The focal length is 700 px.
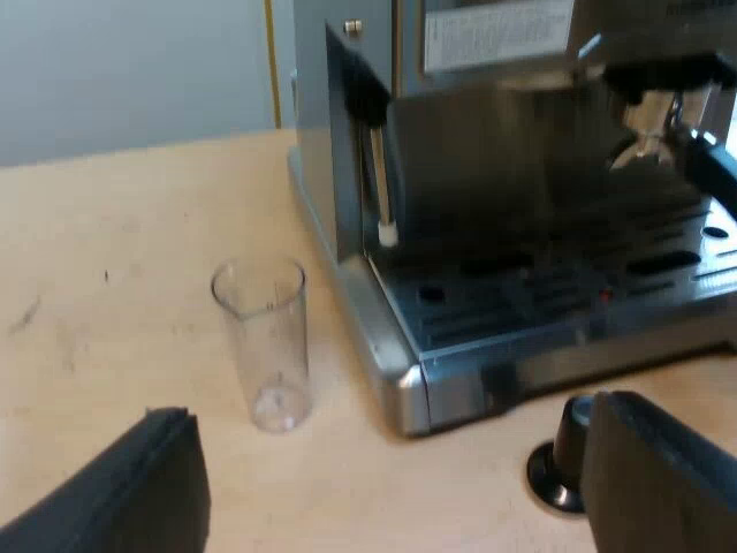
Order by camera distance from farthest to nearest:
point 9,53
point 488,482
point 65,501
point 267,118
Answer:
point 267,118
point 9,53
point 488,482
point 65,501

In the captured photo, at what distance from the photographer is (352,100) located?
418 millimetres

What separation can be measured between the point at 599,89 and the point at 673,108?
0.229 feet

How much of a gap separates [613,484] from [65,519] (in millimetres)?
77

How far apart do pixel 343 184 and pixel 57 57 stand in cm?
73.5

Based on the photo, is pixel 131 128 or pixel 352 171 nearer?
pixel 352 171

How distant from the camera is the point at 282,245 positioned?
595 millimetres

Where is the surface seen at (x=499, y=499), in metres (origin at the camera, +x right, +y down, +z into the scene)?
(0.070, 0.119, 0.407)

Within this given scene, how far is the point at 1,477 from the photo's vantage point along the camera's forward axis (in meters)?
0.421

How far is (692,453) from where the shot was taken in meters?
0.092

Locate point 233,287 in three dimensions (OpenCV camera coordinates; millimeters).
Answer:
(-83, -4, 401)

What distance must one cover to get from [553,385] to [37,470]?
0.328 metres

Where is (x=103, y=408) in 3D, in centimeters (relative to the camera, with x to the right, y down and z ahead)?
(-18.0, 7.5, 46.1)

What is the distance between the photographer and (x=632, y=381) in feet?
1.559

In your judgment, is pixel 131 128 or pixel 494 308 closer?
pixel 494 308

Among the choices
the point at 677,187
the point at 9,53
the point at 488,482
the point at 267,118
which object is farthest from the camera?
the point at 267,118

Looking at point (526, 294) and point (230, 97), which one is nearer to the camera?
point (526, 294)

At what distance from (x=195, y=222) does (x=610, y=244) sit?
0.351 meters

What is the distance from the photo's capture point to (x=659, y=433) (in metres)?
0.098

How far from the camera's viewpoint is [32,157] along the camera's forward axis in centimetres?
107.0

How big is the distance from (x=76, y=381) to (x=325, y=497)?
19.7 centimetres

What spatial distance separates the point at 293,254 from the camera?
58.7cm

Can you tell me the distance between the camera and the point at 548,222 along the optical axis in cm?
52.3
